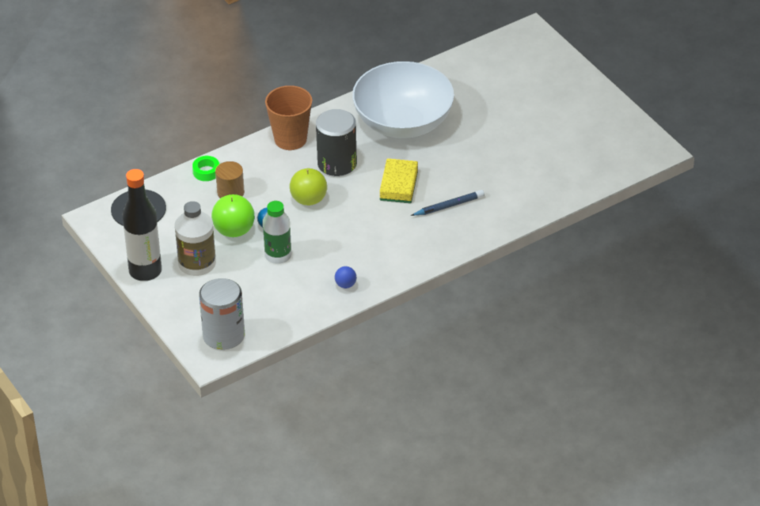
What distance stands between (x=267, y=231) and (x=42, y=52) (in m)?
1.738

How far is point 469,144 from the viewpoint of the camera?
4.781 metres

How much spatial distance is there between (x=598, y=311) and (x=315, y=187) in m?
1.029

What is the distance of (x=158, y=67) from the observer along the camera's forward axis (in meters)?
6.030

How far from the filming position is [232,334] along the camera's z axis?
438.4cm

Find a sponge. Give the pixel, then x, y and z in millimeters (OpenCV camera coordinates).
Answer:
[398,180], at (34, -133, 4673)

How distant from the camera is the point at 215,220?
4.573 m

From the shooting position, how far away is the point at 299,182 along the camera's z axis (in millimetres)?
4626

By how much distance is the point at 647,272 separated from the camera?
18.100 ft

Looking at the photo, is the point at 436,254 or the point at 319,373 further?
the point at 319,373

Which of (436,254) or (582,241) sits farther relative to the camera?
(582,241)

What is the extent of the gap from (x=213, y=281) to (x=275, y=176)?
16.09 inches

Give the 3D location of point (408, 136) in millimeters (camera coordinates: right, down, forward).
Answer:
(53, -218, 4746)

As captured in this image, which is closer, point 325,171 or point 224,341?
point 224,341

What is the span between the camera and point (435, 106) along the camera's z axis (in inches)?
190.45

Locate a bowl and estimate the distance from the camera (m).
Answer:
[403,99], 4.865 m

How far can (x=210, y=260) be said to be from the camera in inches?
178.32

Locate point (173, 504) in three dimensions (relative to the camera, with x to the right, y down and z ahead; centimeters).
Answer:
(-41.2, 50.3, 506.6)

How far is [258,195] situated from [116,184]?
43.99 inches
